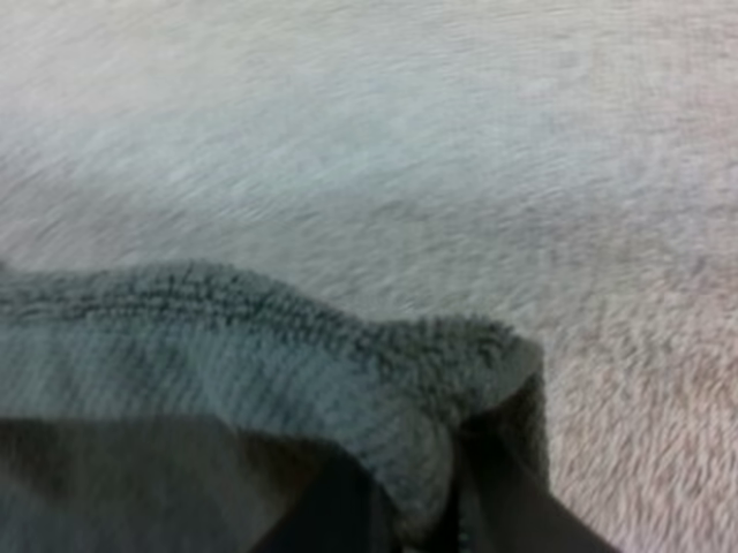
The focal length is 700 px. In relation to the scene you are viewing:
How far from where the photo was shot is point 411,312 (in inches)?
7.60

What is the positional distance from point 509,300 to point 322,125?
78 mm

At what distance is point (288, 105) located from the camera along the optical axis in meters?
0.215

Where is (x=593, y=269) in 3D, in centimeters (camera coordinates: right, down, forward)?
(5.4, -0.5, 17.7)

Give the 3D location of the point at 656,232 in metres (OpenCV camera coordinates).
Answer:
(0.068, -0.014, 0.173)

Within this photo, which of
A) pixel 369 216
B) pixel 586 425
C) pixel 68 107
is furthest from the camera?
pixel 68 107

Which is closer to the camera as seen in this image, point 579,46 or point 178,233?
point 579,46

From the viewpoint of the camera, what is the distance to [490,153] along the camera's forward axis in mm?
191

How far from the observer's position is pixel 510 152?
0.619 feet

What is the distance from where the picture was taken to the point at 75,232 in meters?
0.240

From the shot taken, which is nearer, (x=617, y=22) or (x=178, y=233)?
(x=617, y=22)

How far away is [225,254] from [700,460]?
0.467 feet

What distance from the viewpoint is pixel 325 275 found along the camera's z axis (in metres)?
0.204

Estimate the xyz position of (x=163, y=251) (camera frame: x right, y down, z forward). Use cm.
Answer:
(-6.9, -1.1, 22.6)

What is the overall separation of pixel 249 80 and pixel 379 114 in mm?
47

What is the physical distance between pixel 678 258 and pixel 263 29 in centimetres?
14.1

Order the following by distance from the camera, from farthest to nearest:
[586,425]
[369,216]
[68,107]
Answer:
1. [68,107]
2. [369,216]
3. [586,425]

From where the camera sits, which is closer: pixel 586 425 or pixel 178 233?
pixel 586 425

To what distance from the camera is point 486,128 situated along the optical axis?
19.2 centimetres

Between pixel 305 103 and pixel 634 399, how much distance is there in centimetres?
12.6

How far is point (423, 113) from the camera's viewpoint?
7.84 inches

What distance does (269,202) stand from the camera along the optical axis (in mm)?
214

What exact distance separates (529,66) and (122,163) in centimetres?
13.5
